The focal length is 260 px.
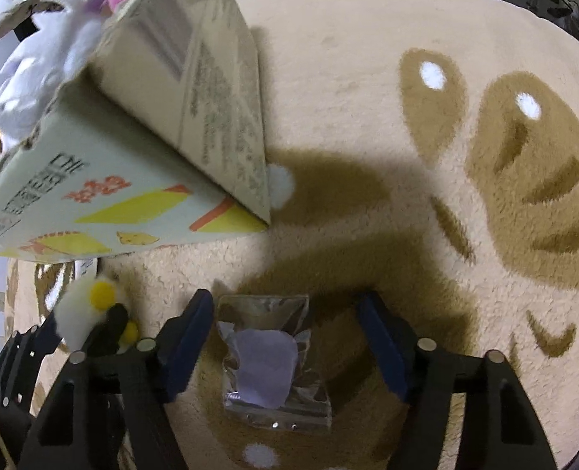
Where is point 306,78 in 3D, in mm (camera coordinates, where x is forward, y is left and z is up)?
(146, -11, 102)

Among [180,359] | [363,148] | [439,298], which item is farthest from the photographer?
[363,148]

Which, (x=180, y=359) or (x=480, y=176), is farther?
(x=480, y=176)

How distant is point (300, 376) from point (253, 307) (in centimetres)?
4.1

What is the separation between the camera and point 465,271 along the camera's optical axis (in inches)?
3.97

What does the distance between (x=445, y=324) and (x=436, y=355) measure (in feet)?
0.137

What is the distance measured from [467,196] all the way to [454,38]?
0.469ft

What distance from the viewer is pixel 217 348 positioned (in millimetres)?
125

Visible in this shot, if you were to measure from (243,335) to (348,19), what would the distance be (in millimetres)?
241

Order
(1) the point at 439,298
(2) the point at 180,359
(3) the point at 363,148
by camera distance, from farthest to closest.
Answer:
(3) the point at 363,148 → (1) the point at 439,298 → (2) the point at 180,359

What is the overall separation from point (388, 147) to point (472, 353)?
11.4 centimetres

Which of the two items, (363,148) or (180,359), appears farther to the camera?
(363,148)

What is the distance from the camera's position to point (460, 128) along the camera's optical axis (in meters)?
0.113

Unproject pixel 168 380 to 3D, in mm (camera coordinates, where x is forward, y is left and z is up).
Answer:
(63, 37, -45)

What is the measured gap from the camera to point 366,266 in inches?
4.48

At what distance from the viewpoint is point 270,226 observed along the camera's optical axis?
0.425ft

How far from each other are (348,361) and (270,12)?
28.8 centimetres

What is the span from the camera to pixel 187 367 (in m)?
0.080

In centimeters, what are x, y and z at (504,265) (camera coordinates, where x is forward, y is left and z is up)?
(9.5, -10.8, -1.6)

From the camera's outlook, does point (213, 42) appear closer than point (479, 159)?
Yes

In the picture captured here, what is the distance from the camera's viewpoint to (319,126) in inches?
5.30

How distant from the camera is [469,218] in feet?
0.342

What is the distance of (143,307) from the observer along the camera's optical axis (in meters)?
0.139
